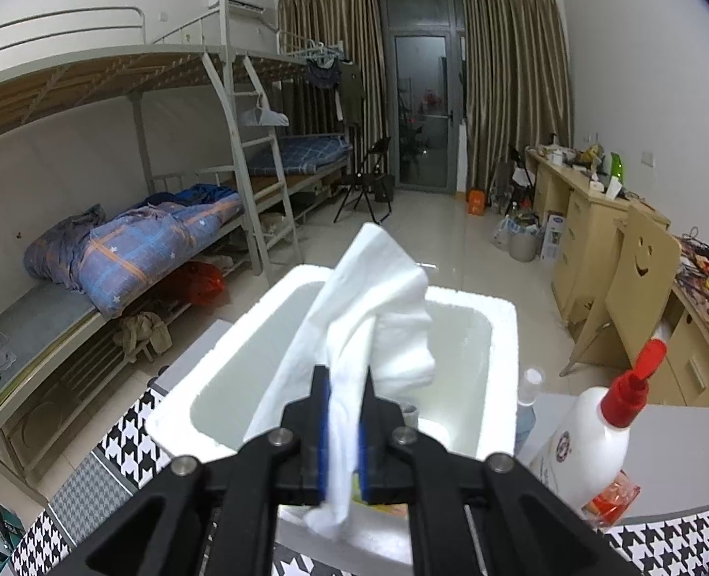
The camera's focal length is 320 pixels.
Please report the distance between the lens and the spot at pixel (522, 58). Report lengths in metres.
2.296 metres.
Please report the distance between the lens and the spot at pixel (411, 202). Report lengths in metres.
3.334 metres.
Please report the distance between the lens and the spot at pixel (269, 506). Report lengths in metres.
0.055 metres.
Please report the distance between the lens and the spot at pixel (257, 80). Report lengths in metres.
1.551 metres.
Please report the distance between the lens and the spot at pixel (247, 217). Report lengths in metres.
1.835 metres.
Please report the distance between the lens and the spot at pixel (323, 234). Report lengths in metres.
2.625 metres.
